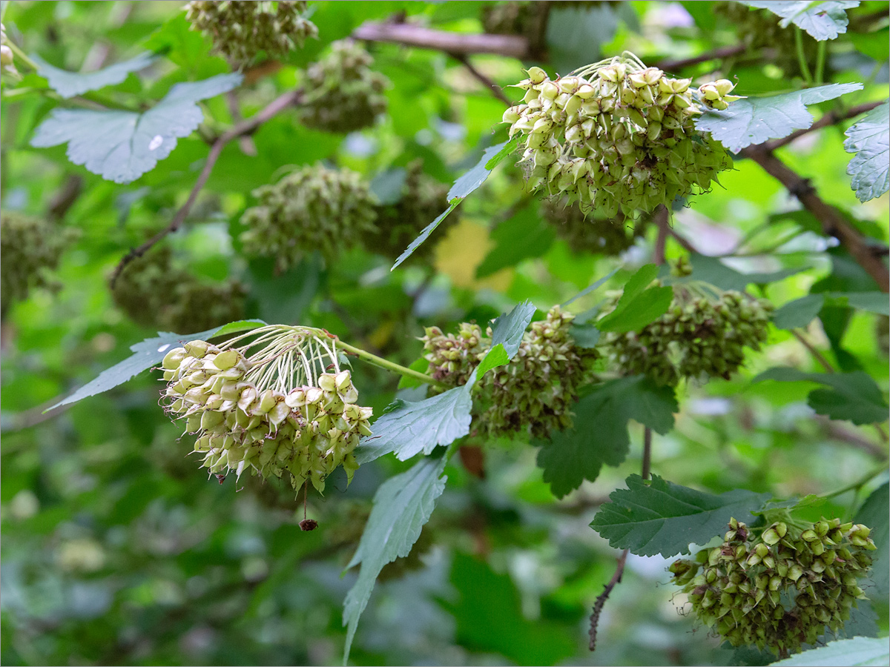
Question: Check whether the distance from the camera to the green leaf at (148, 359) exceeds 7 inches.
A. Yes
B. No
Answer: A

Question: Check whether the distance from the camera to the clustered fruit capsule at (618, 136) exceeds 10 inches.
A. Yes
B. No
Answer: B

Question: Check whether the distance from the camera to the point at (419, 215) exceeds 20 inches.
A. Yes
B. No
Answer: B

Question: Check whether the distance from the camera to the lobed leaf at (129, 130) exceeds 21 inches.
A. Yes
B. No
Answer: B

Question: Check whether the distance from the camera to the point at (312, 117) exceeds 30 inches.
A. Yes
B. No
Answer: B

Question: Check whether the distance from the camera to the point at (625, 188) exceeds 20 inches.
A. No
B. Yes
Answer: A

